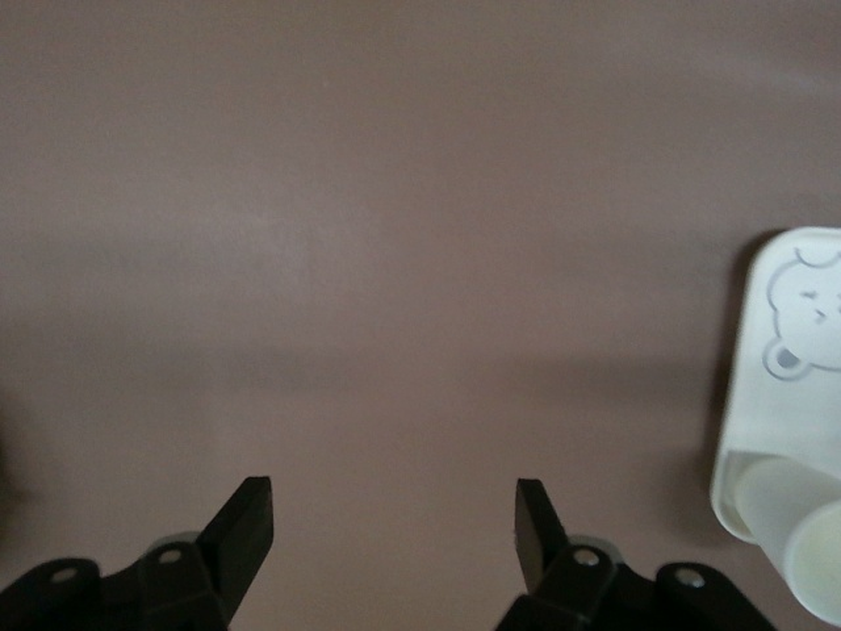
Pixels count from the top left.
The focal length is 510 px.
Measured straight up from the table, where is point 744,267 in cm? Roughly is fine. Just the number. 0
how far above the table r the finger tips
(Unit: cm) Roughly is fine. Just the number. 22
